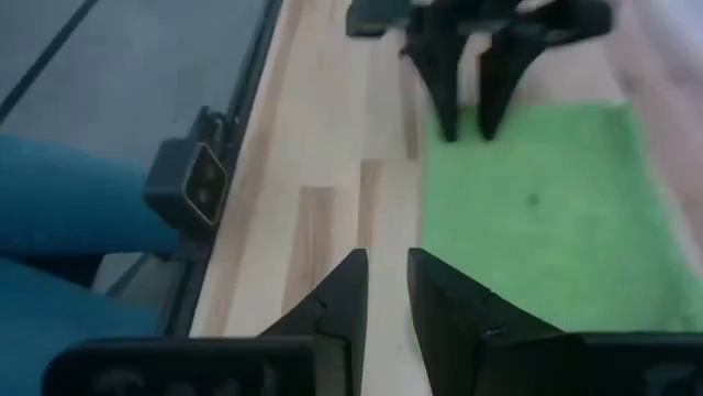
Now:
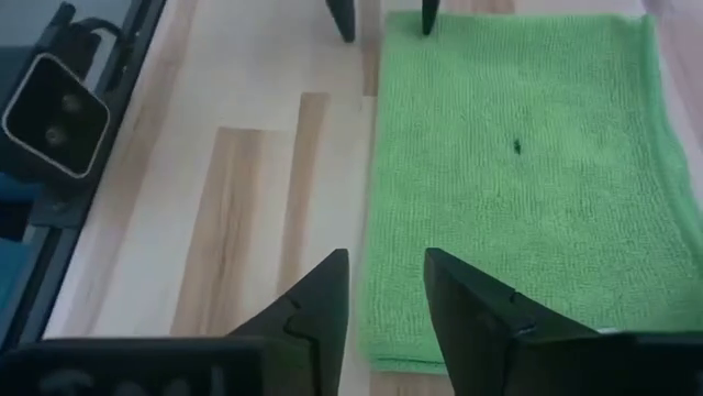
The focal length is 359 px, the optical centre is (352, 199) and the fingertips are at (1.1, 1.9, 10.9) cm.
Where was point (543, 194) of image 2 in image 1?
[553, 237]
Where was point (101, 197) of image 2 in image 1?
[221, 239]
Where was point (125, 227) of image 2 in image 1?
[239, 262]
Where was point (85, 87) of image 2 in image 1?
[217, 162]
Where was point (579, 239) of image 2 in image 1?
[582, 270]
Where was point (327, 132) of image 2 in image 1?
[383, 189]
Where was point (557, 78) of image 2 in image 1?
[564, 152]
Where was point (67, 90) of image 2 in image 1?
[209, 165]
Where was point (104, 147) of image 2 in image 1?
[223, 203]
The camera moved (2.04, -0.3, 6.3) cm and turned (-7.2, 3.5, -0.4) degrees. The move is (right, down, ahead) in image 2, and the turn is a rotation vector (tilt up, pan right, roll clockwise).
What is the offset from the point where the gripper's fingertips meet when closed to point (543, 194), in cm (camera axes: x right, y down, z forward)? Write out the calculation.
In image 1: (553, 237)
Lens distortion: small, but there's too little parallax to triangulate reliably
Depth by eye ≈ 18.1 cm
Right of the camera = (x − centre x) × depth / focal length = (543 − 352) × 18.1 / 359 = 9.6 cm
Down from the camera = (y − centre y) × depth / focal length = (194 − 199) × 18.1 / 359 = -0.3 cm
Offset = (right, down, depth) − fingertips = (9.6, -0.3, 18.1) − (1.1, 1.9, 10.9) = (8.5, -2.2, 7.2) cm
Would the fingertips close on that exact spot? no
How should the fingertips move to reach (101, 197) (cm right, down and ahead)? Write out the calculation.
In image 1: (221, 239)
Lens distortion: small
Without the rotation = (221, 239) rotated by (7.2, -3.5, 0.4) degrees = (196, 193)
Disparity in x = 196 − 101 = 95 px
Pixels from centre = 196 − 352 = -156 px
Depth = (focal length × move right − pixels from centre × move ahead) / disparity = (359 × 2.04 − (-156) × 6.3) / 95 = (732.36 − (-982.8)) / 95 = 1715.16 / 95 = 18.1 cm
Right of the camera = (x − centre x) × depth / focal length = (101 − 352) × 18.1 / 359 = -12.7 cm
Down from the camera = (y − centre y) × depth / focal length = (197 − 199) × 18.1 / 359 = -0.1 cm
Offset = (right, down, depth) − fingertips = (-12.7, -0.1, 18.1) − (1.1, 1.9, 10.9) = (-13.8, -2.0, 7.2) cm
Would the fingertips close on that exact spot? no
